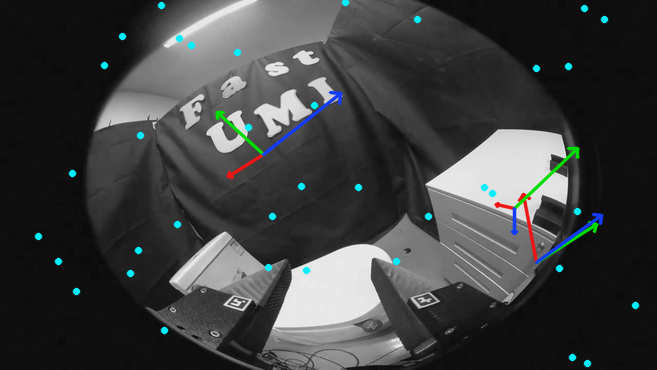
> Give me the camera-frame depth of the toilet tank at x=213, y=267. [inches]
About 12.9 inches
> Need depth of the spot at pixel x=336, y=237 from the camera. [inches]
About 45.0 inches
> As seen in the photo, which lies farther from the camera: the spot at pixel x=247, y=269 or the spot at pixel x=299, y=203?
The spot at pixel x=299, y=203
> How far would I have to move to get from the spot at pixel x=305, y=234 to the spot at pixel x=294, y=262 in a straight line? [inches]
About 11.1 inches
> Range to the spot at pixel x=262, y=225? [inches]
About 41.9 inches
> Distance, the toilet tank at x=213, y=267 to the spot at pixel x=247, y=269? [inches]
About 5.2 inches
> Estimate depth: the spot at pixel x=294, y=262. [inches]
About 44.4 inches
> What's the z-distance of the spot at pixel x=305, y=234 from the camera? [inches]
About 43.7 inches
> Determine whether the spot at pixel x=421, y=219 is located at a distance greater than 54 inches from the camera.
No
